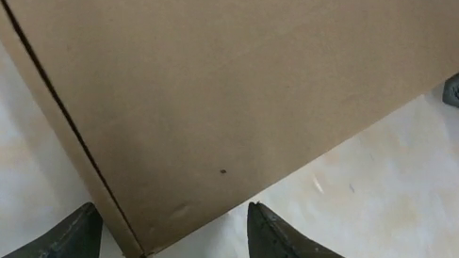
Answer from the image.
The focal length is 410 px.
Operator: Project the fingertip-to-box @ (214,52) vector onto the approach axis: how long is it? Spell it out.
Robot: four centimetres
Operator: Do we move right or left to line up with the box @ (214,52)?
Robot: right
